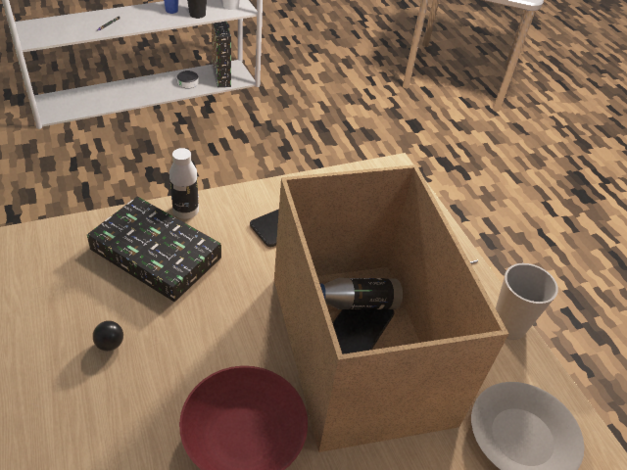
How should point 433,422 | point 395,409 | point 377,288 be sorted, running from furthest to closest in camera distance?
point 377,288, point 433,422, point 395,409

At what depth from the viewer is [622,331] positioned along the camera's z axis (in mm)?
1886

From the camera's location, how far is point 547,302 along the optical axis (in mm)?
920

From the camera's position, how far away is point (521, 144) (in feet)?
8.147

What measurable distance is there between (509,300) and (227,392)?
426mm

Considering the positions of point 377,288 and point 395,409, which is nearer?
point 395,409

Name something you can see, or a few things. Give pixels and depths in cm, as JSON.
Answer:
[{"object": "ball", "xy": [108, 336], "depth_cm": 88.9}, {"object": "bowl", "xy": [243, 421], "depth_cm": 85.7}, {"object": "cup", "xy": [529, 288], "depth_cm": 99.1}, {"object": "plate", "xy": [526, 429], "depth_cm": 89.0}]

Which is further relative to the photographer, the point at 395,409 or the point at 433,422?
the point at 433,422

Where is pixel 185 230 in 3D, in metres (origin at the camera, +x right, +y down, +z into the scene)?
(-0.212, -0.007, 1.047)

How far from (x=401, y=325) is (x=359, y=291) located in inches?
3.89

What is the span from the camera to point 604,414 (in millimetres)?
1687

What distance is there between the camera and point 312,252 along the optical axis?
1003 millimetres

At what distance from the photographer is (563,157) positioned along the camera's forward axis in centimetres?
244.9

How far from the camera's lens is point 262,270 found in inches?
41.37

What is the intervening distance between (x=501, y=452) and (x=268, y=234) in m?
0.498

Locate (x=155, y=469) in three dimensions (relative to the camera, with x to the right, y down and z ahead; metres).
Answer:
(-0.201, 0.299, 0.803)

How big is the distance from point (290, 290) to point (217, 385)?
165 millimetres

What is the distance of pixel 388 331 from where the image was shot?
3.232ft
